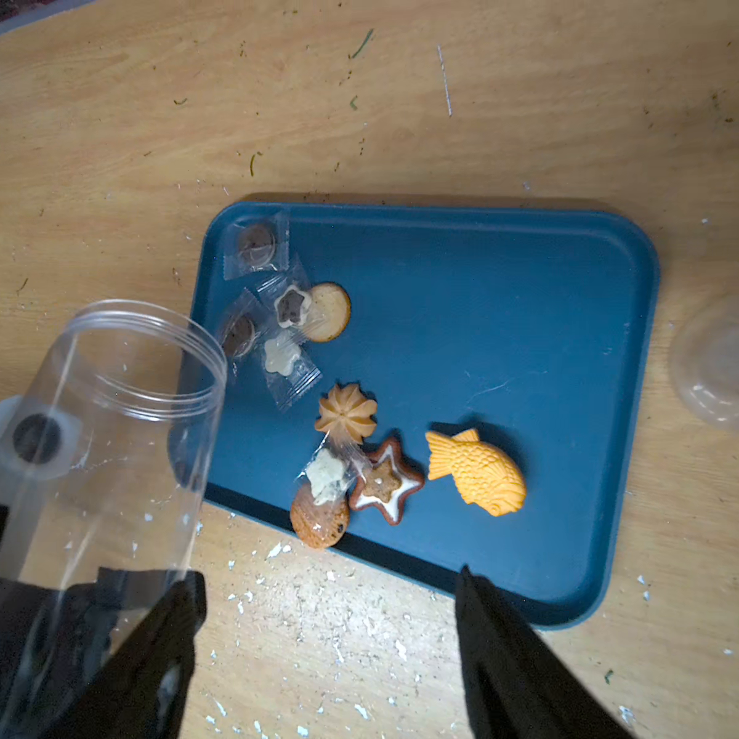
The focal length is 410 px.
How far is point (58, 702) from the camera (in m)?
0.110
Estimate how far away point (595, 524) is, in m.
0.231
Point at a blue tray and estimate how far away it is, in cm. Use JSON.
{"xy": [495, 334], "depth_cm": 25.7}
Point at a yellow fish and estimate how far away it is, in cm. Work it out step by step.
Location: (487, 475)
Opposite edges: (460, 493), (489, 444)
Apparent size = √((489 − 460)² + (493 − 444)²) = 57 px
Actual size ≈ 3.3 cm
Distance = focal length × actual size / apparent size = 410 × 3.3 / 57 = 23.7 cm
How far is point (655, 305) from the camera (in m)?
0.219
